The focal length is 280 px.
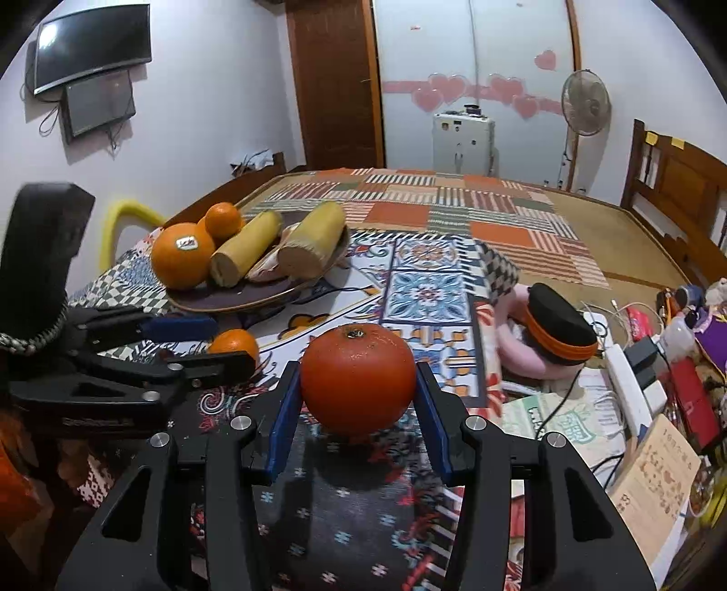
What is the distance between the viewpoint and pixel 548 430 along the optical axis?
262 mm

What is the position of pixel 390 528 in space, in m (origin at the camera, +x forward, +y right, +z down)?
(0.098, 0.017, 0.105)

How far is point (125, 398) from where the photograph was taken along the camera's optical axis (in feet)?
0.249

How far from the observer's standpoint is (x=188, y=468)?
61mm

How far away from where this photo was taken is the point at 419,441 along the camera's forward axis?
5.26 inches

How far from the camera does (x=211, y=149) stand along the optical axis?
60.63 inches

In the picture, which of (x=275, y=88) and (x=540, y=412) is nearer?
(x=540, y=412)

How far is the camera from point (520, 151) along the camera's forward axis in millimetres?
1577

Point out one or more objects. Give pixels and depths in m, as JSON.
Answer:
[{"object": "red tomato", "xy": [358, 378], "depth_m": 0.100}, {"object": "patterned cloth", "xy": [455, 282], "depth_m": 0.234}]

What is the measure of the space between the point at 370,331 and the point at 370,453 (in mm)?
69

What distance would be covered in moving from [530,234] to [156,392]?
33.93 inches

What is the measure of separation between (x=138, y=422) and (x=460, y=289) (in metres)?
0.235

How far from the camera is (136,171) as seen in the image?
1.017 m

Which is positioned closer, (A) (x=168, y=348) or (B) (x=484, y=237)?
(A) (x=168, y=348)

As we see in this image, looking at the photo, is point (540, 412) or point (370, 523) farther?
point (540, 412)

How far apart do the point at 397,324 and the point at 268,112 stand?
2657mm

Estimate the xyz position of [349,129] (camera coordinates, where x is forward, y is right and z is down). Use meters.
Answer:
(2.376, -0.057, -1.674)

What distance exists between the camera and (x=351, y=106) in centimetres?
221.0
